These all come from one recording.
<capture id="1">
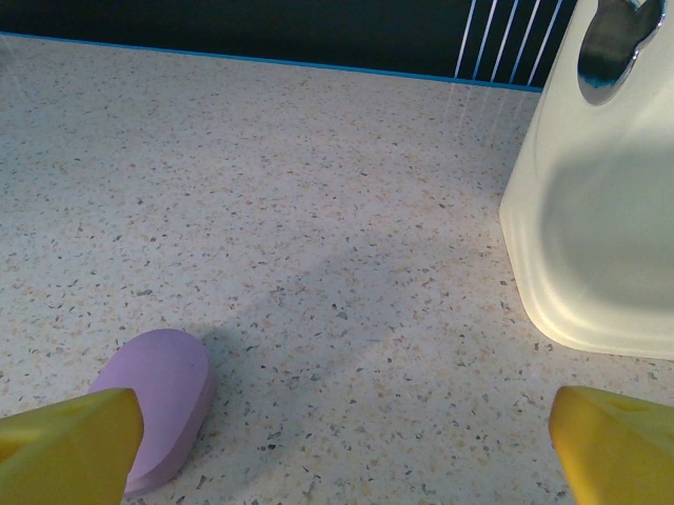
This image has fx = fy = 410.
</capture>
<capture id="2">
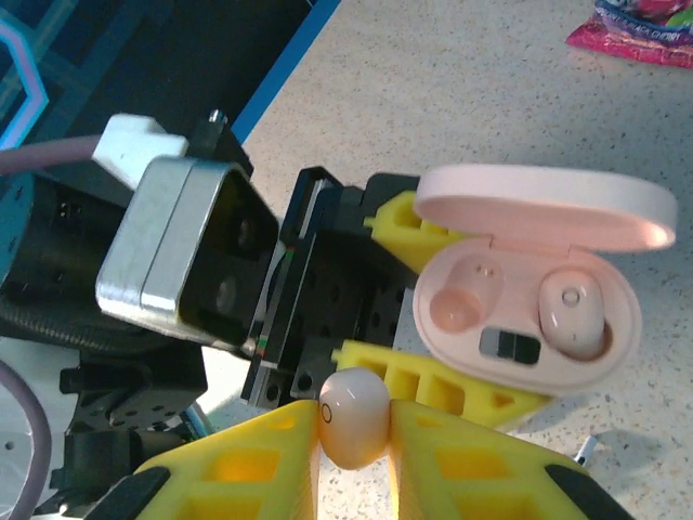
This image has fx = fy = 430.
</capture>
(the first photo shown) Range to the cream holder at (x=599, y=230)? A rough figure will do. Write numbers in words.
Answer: one hundred fifty-seven millimetres
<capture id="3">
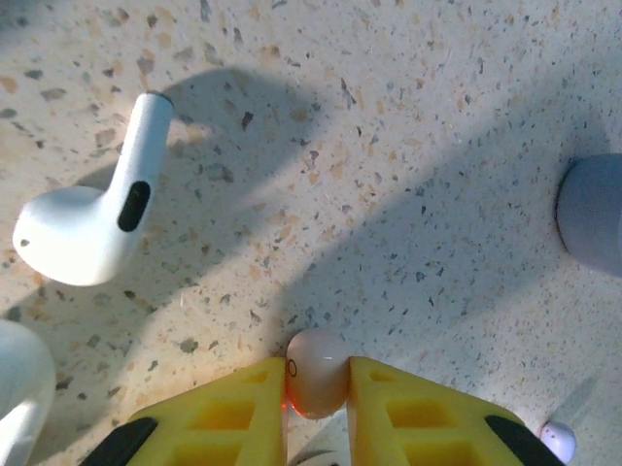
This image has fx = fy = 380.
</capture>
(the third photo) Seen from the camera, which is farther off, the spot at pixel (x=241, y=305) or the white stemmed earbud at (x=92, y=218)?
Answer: the spot at pixel (x=241, y=305)
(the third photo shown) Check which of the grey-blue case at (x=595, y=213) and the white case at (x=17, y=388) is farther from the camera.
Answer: the grey-blue case
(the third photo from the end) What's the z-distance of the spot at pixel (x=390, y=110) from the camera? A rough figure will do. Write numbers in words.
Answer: three hundred forty-seven millimetres
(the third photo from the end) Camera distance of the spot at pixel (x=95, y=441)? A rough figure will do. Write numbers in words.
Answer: seventy-eight millimetres
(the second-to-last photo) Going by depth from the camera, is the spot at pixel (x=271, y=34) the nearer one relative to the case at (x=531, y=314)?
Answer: no
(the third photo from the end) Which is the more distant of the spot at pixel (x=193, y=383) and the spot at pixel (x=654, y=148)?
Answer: the spot at pixel (x=193, y=383)
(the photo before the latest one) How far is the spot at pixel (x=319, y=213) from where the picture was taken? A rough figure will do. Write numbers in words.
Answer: one hundred fifty-nine millimetres
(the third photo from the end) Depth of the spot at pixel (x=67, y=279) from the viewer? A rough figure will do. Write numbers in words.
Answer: two hundred thirteen millimetres
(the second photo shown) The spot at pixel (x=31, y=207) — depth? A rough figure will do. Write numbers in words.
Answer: one hundred forty-eight millimetres
